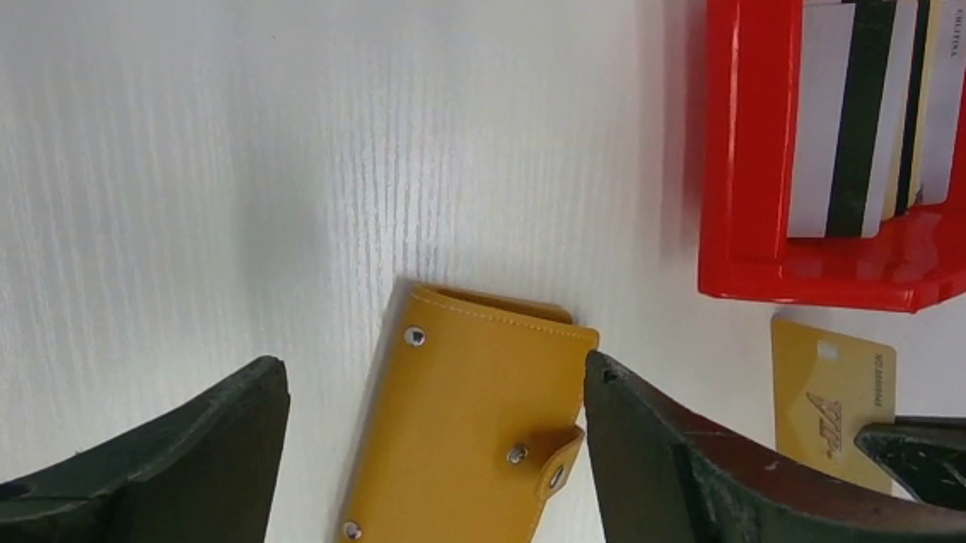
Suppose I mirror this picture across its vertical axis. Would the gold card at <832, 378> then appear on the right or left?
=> left
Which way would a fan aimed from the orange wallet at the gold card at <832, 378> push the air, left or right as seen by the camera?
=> right
